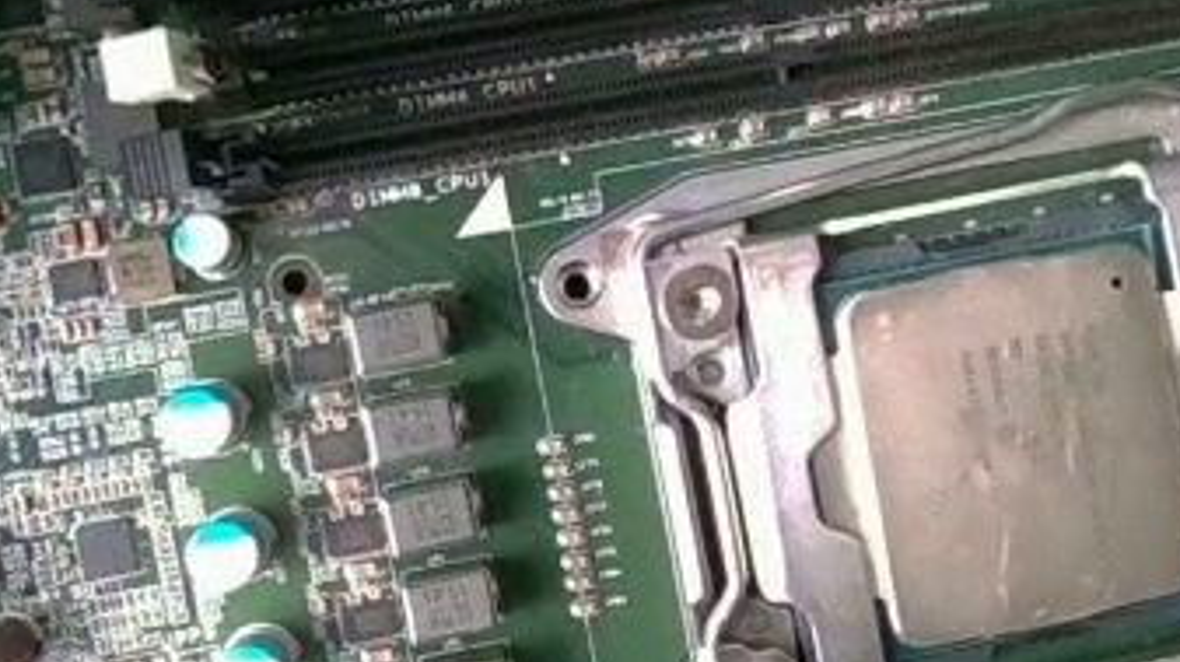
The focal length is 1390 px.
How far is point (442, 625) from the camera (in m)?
0.158
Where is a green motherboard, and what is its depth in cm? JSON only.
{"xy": [54, 555], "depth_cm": 16.1}
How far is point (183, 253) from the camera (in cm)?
15.4
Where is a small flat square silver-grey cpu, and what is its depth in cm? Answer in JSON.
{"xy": [1031, 439], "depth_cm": 16.3}
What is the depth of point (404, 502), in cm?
15.8
